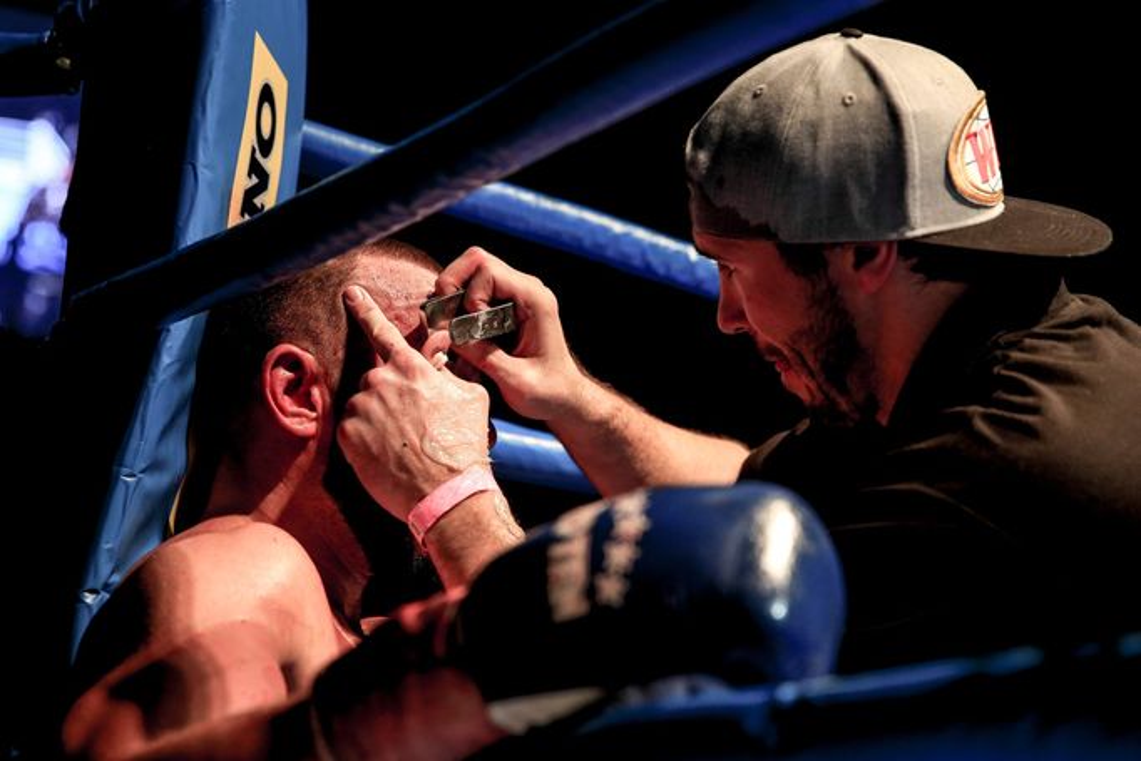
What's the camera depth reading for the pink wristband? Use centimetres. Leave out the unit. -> 133
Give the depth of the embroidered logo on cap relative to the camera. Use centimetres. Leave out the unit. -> 140
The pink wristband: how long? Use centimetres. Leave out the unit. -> 6
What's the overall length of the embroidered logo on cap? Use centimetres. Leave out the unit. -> 8
